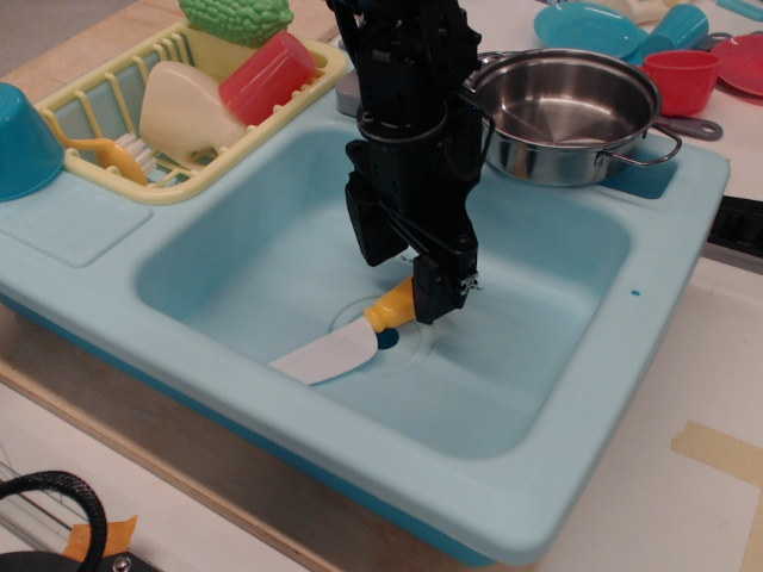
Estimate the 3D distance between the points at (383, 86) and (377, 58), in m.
0.012
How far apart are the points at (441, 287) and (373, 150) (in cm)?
7.2
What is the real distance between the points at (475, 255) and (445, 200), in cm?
3.0
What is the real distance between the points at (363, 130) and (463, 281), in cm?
8.2
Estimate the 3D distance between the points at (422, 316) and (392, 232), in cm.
5.8
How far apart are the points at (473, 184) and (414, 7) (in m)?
0.108
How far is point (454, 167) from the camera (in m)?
0.338
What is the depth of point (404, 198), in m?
0.333
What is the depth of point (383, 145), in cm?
31.0
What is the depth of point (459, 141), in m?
0.329
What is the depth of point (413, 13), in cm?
26.4
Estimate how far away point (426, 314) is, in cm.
36.3
